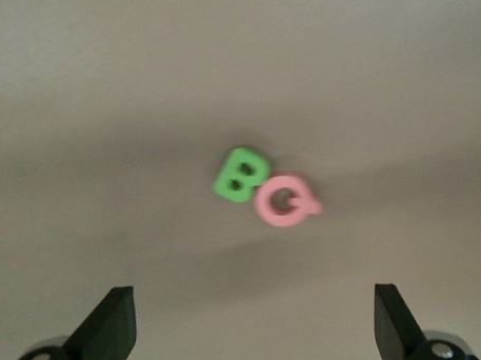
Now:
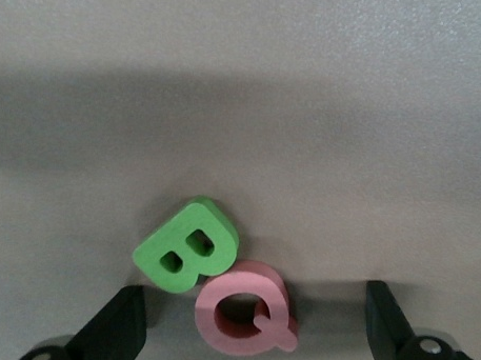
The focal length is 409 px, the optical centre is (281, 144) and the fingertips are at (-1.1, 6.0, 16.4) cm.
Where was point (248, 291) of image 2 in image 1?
[282, 187]
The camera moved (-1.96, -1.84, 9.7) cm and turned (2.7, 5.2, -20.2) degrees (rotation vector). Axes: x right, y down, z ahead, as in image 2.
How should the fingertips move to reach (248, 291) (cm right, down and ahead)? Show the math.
Match in image 1: (282, 187)
Lens distortion: small
Corrected for the turn = (282, 187) rotated by (-2.7, -5.2, 20.2) degrees = (227, 198)
Parallax in y = 198 − 291 = -93 px
Pixels from centre = 198 − 144 = 54 px
Depth = (focal length × move down − pixels from centre × move ahead) ÷ parallax = (409 × (-1.84) − 54 × 9.7) ÷ (-93) = (-752.56 − 523.8) ÷ (-93) = -1276.36 ÷ (-93) = 13.7 cm
Right of the camera = (x − centre x) × depth ÷ focal length = (248 − 281) × 13.7 ÷ 409 = -1.1 cm
Down from the camera = (y − centre y) × depth ÷ focal length = (291 − 144) × 13.7 ÷ 409 = 4.9 cm
From the fingertips = (right, down, depth) − fingertips = (-1.1, 4.9, 13.7) − (-1.1, 6.0, 16.4) = (0.0, -1.1, -2.7) cm
If I closed now, would that point be between the fingertips? maybe
